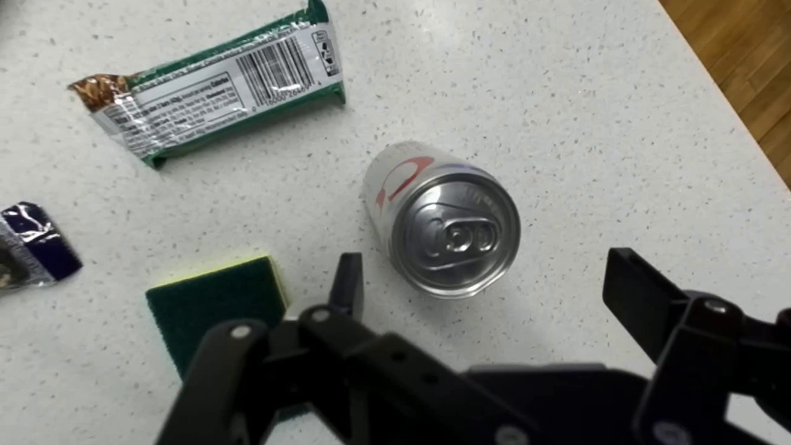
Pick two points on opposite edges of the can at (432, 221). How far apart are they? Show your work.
Physical span ≈ 5.1 cm
Endpoints: (392, 263), (484, 170)
Span in the image = √((484 − 392)² + (263 − 170)²) = 131 px
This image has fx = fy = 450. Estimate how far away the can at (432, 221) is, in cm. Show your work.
Depth = focal length × physical span ÷ span in the image = 450 × 5.1 ÷ 131 = 17.5 cm
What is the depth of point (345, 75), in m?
0.259
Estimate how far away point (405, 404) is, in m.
0.081
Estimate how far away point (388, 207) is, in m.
0.184
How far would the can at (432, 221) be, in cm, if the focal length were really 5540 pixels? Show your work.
Depth = focal length × physical span ÷ span in the image = 5540 × 5.1 ÷ 131 = 215.7 cm
